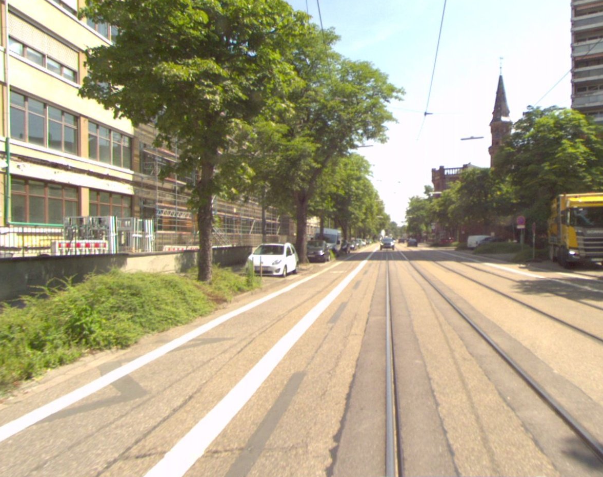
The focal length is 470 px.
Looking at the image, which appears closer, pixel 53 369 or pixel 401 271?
pixel 53 369

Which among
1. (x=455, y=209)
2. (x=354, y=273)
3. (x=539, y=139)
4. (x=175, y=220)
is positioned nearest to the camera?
(x=354, y=273)

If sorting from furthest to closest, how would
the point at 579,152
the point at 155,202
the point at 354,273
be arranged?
the point at 155,202 → the point at 579,152 → the point at 354,273

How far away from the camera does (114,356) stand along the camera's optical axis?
748cm

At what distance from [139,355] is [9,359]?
1627 millimetres

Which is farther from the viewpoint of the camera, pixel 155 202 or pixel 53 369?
pixel 155 202

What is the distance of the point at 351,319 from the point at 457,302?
3625 mm

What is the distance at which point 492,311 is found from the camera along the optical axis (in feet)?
32.8

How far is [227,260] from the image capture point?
26892 mm

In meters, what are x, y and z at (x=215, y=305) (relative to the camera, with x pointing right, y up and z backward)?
(-1.94, -1.63, -11.89)

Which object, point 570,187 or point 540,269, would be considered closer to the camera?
point 540,269

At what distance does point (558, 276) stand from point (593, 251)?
250cm

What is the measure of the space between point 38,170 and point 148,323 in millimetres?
21623

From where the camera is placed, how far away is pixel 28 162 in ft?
86.8

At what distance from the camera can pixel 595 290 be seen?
13356 millimetres

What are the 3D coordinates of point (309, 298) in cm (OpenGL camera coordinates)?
(36, -171, -1341)

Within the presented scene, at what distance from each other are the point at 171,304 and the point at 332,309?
3.43 meters

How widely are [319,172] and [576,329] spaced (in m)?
19.2

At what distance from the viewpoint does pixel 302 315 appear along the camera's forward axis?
34.1ft

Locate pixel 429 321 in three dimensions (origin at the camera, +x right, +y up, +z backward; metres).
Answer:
(2.69, -1.69, -9.26)

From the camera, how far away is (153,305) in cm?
935

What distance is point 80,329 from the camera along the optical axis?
23.9 feet

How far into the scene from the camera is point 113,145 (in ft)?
120
